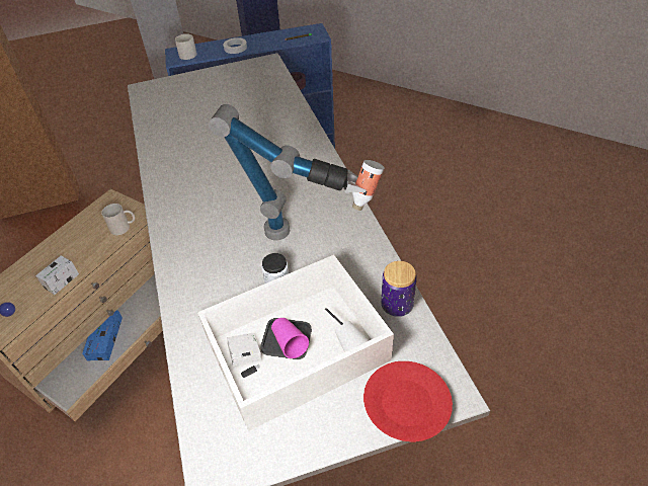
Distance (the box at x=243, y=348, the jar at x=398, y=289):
43 cm.
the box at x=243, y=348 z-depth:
137 cm.
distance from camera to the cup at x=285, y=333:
136 cm.
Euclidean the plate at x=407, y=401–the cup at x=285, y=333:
34 cm.
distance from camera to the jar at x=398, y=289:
139 cm.
